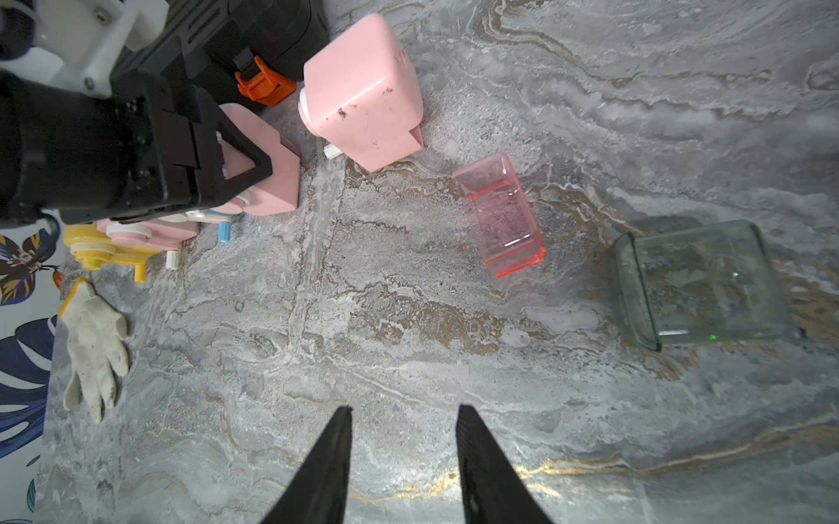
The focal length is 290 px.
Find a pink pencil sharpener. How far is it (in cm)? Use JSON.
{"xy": [359, 106], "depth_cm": 18.0}
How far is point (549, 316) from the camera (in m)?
0.18
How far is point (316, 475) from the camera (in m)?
0.07
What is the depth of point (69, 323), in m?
0.45
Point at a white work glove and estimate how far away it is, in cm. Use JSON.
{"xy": [97, 326], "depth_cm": 41.2}
